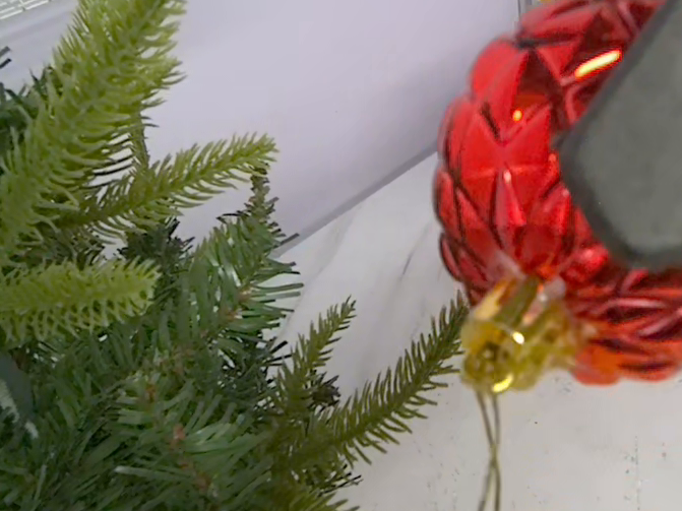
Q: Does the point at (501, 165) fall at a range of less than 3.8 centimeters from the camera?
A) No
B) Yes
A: A
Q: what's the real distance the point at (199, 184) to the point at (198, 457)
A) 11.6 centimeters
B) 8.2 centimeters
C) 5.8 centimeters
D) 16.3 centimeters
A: B
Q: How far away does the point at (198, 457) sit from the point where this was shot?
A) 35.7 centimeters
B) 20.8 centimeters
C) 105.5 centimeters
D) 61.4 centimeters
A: B
